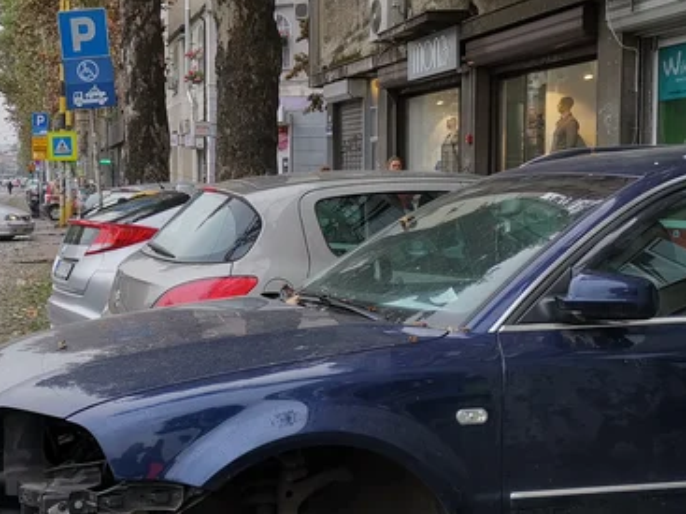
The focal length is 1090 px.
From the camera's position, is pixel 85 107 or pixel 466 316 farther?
pixel 85 107

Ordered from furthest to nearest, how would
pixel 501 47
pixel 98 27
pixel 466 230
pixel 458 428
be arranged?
pixel 98 27 > pixel 501 47 > pixel 466 230 > pixel 458 428

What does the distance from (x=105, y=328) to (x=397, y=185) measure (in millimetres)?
2768

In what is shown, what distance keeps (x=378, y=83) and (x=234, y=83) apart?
7099mm

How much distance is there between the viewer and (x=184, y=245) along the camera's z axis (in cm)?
646

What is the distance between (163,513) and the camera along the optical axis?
9.65ft

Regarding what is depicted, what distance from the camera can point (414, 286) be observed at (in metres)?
3.78

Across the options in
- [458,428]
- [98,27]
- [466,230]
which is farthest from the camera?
[98,27]

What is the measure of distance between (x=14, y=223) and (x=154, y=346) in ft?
84.9

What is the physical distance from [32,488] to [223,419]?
60cm

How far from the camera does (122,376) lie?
122 inches

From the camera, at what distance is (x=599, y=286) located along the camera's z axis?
10.6ft

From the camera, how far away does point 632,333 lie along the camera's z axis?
3.35 m

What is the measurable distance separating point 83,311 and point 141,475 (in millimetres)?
5564

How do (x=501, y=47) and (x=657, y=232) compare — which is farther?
(x=501, y=47)

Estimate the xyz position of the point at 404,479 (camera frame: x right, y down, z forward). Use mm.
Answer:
(179, 660, 3286)

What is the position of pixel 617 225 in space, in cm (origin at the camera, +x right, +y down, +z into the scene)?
(85, -10, 352)

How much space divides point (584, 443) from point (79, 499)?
57.2 inches

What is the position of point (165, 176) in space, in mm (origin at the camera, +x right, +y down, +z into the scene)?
(-3153, -1428, 19208)

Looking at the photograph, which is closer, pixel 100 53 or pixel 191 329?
pixel 191 329

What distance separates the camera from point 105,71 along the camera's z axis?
1783cm

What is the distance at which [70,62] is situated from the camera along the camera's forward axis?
1745 cm

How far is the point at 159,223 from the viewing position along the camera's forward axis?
8761mm
